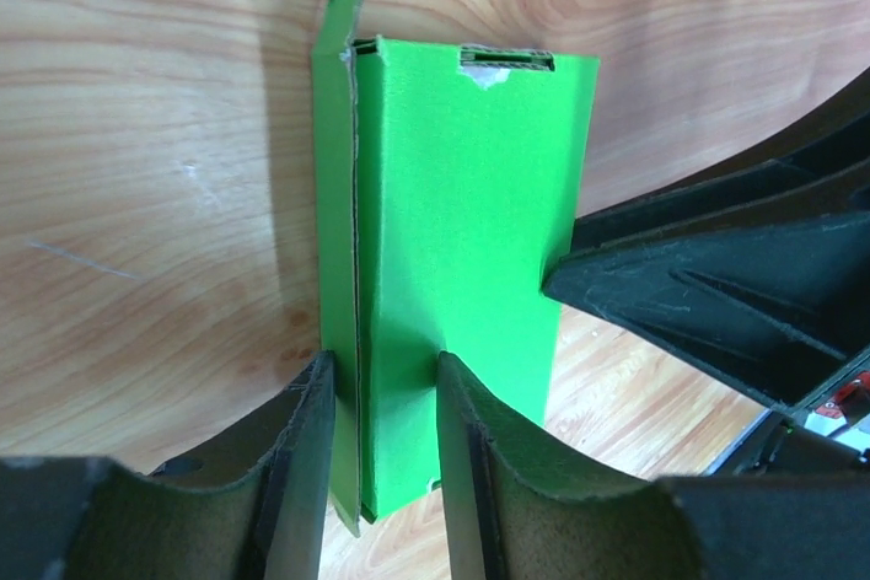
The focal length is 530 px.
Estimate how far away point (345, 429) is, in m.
0.14
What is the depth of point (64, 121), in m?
0.10
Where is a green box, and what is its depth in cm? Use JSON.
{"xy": [452, 123], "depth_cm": 12.3}
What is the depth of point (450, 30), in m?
0.15
